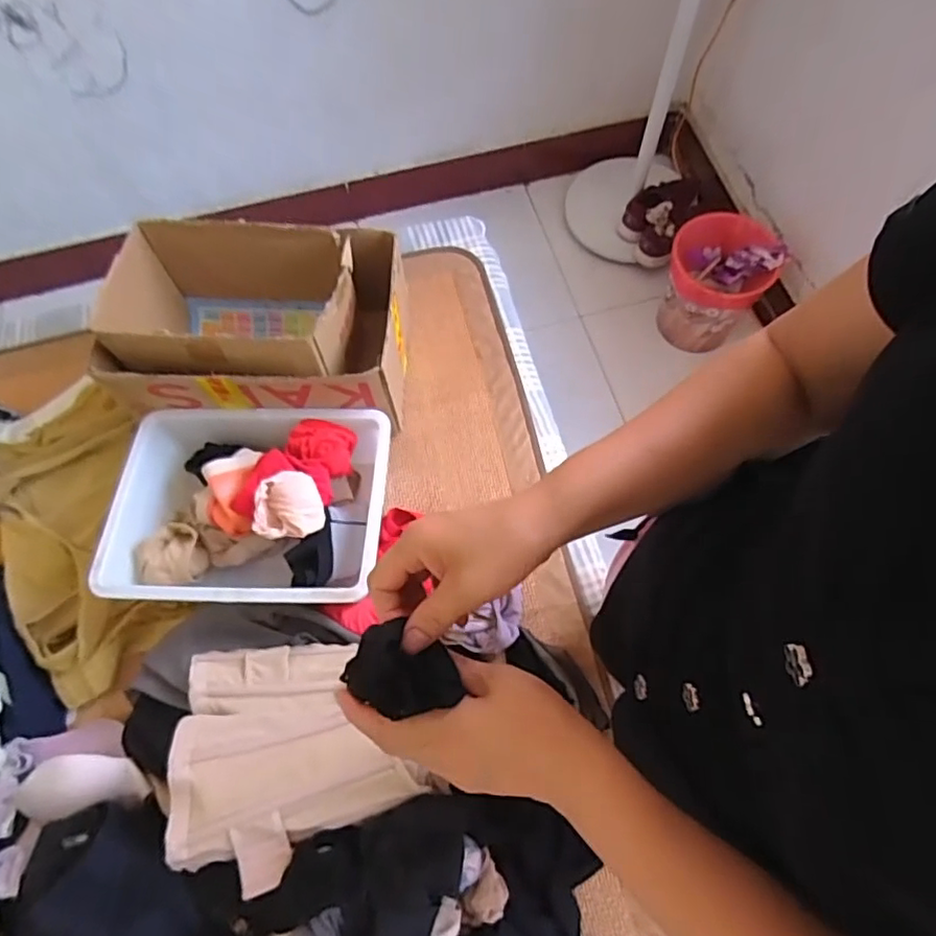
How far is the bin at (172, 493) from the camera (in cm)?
84.6
